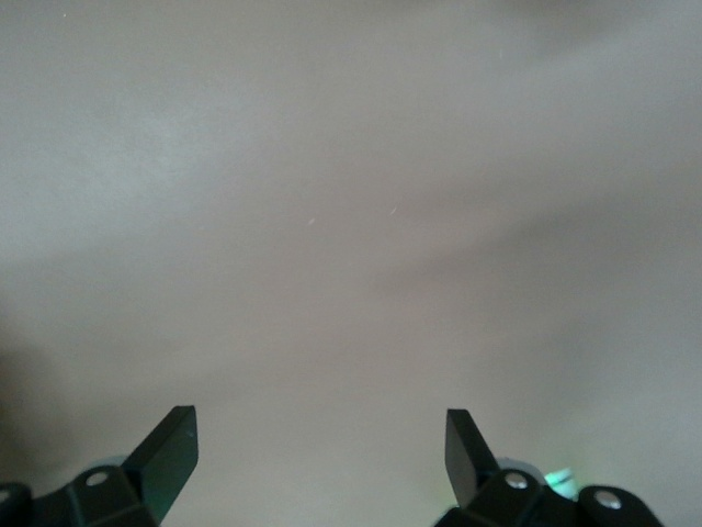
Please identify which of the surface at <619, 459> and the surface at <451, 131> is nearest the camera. surface at <451, 131>
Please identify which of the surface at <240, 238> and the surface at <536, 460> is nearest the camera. surface at <240, 238>
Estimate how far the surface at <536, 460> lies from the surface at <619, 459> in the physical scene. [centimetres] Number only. 12.4
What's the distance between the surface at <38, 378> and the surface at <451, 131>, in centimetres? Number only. 60.3
